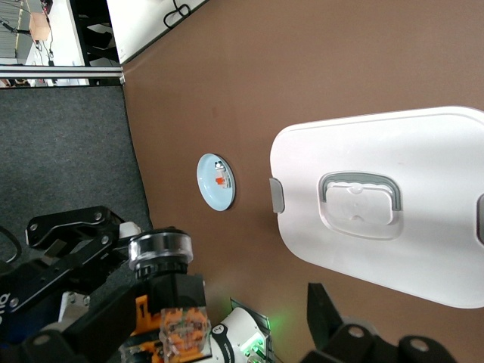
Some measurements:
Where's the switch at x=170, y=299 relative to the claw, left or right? Left!
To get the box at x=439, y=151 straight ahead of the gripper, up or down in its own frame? Up.
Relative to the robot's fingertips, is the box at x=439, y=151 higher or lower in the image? Higher.
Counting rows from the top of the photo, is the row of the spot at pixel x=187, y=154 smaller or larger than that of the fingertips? Smaller.
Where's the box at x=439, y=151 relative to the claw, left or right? Right!
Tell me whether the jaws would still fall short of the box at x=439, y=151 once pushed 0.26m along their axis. No.
